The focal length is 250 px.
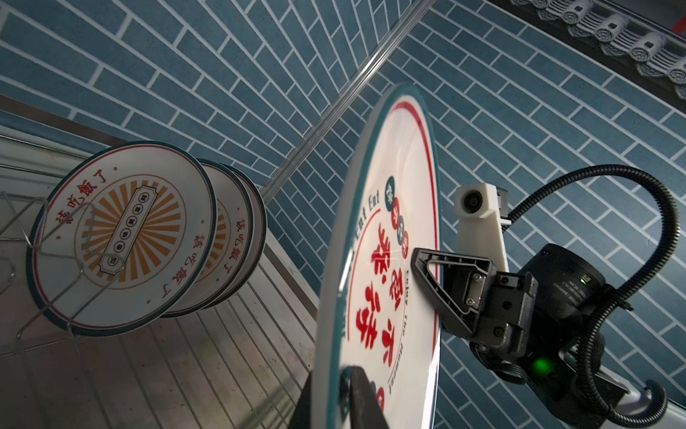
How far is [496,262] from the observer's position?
8.59 inches

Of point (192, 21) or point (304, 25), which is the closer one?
point (192, 21)

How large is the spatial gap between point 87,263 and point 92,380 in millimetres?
100

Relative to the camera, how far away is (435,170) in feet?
0.63

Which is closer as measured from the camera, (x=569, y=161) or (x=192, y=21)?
(x=192, y=21)

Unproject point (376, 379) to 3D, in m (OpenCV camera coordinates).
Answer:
(0.014, 0.068, 0.105)

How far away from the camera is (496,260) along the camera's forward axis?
8.59 inches

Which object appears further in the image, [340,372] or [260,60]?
[260,60]

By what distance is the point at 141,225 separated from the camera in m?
0.25

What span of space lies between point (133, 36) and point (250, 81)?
208 mm

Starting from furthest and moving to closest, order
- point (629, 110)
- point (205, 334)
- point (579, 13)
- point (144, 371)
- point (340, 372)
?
point (579, 13) → point (629, 110) → point (205, 334) → point (144, 371) → point (340, 372)

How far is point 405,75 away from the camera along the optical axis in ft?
2.49

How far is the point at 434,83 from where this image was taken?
28.70 inches

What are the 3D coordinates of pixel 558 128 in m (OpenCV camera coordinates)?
(0.505, -0.186, 0.620)

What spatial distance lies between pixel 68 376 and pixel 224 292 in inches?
5.40

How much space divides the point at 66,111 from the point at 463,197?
0.58m

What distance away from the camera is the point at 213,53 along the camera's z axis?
476mm

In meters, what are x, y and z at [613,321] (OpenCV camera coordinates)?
(0.565, 0.209, 0.524)

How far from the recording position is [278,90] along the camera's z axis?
0.63 metres

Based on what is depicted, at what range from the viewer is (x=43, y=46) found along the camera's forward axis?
0.33 meters

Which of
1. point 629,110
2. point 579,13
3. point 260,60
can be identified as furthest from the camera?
point 579,13

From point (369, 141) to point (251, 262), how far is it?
254 mm

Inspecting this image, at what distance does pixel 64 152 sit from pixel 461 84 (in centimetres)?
84.5
